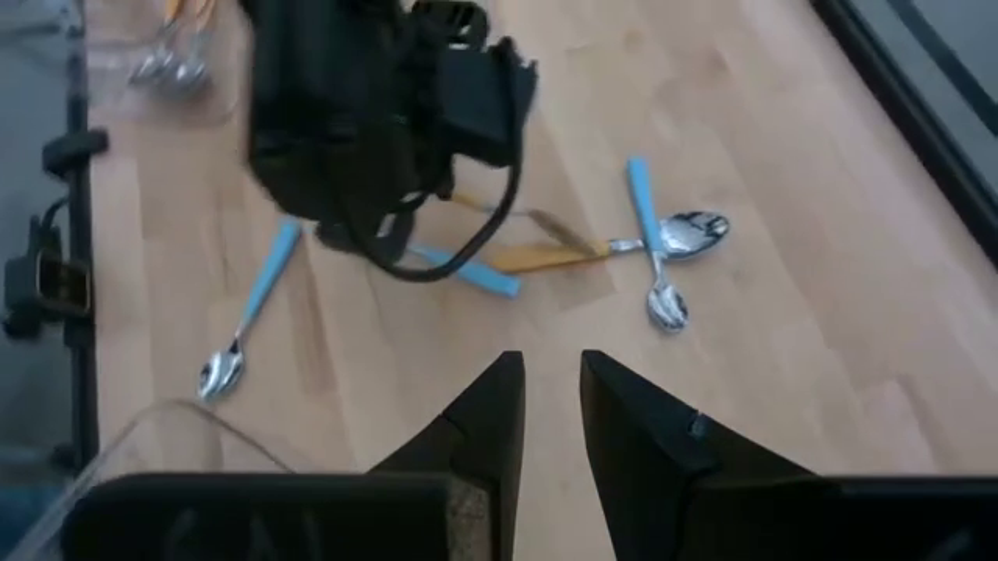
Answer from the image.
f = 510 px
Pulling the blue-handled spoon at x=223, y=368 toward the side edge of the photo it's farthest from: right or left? right
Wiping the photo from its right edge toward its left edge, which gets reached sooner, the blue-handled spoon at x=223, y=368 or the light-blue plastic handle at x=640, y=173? the light-blue plastic handle
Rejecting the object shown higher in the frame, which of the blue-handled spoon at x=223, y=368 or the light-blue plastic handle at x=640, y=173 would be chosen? the blue-handled spoon
